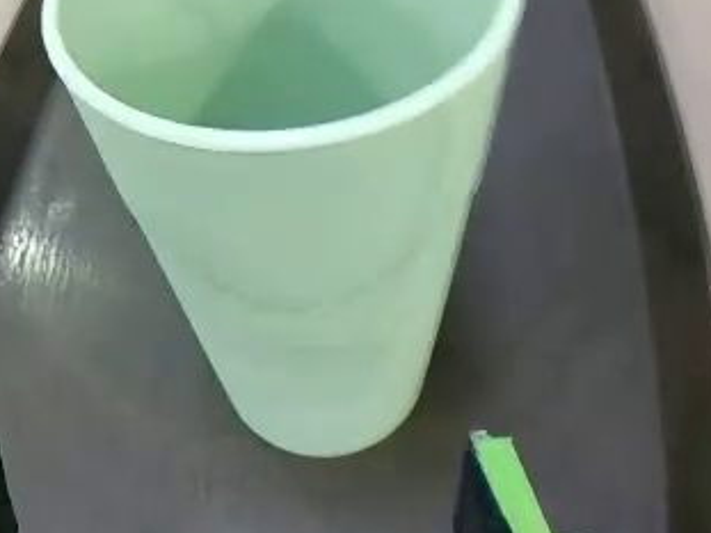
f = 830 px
**Question:** How far away does the dark tray at (x=625, y=335) sit from the point where this was shot?
**Answer:** About 0.281 m from the camera.

**Question:** What is the distance between the camera and the green cup at (x=289, y=140)?
**Answer:** About 0.118 m.

**Question:** Could you figure out which of the surface at (x=513, y=527) and the surface at (x=147, y=465) is farther away?
**Answer:** Farther: the surface at (x=147, y=465)

**Question:** Say how far the dark tray at (x=625, y=335) is from the green cup at (x=289, y=140).
**Answer:** roughly 0.198 m

**Question:** Which one is closer up, the surface at (x=609, y=216) or the surface at (x=138, y=499)?
**Answer:** The surface at (x=138, y=499) is closer to the camera.

